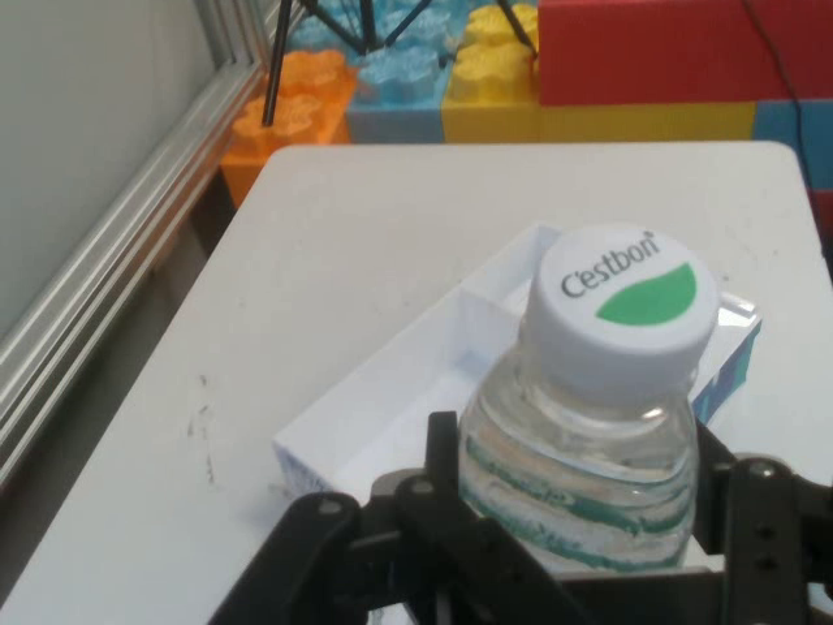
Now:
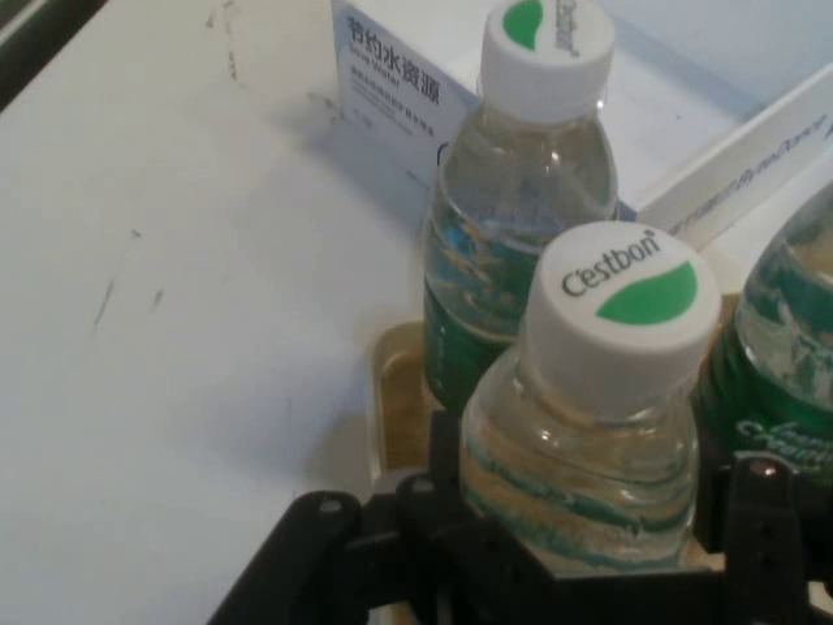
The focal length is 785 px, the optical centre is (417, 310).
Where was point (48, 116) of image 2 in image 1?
[71, 545]
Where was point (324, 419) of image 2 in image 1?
out of view
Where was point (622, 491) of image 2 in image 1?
moved
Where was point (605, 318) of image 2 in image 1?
moved
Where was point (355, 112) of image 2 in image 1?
hidden
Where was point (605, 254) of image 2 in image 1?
moved
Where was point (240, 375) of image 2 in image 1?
out of view
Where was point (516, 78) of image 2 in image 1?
out of view
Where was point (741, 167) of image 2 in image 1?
hidden
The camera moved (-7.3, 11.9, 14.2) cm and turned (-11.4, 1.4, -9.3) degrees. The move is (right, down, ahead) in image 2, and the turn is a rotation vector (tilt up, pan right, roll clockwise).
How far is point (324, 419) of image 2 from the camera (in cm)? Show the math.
In image 1: out of view, so can't triangulate
Estimated depth ≈ 33.6 cm
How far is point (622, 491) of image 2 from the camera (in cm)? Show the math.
In image 1: it moved, so can't triangulate
Estimated depth ≈ 14.5 cm
